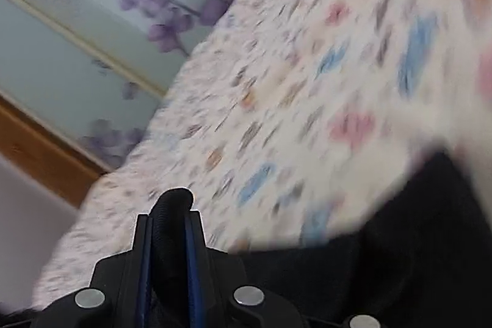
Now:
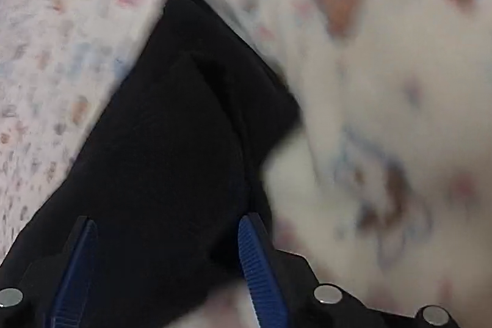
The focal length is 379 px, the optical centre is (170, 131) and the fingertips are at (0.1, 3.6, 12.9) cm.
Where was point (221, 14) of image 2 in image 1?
out of view
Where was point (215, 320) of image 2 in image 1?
out of view
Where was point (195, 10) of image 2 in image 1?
[468, 207]
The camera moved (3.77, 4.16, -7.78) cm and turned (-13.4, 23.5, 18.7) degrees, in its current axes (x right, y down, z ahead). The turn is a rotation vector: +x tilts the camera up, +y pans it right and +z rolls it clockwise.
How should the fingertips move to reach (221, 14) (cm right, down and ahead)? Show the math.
Match in image 1: out of view, so can't triangulate
Depth ≈ 19.5 cm
Right of the camera ≈ 2.8 cm
Down from the camera ≈ -6.3 cm
From the fingertips = (right, down, depth) − fingertips = (2.8, -6.3, 19.5) − (0.1, 3.6, 12.9) = (2.7, -9.9, 6.6) cm
Between the fingers? no
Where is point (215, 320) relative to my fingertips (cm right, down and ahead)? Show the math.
Match in image 1: out of view, so can't triangulate
Depth ≈ 15.5 cm
Right of the camera ≈ 2.0 cm
Down from the camera ≈ 8.6 cm
From the fingertips = (right, down, depth) − fingertips = (2.0, 8.6, 15.5) − (0.1, 3.6, 12.9) = (1.9, 5.0, 2.6) cm
Between the fingers? no
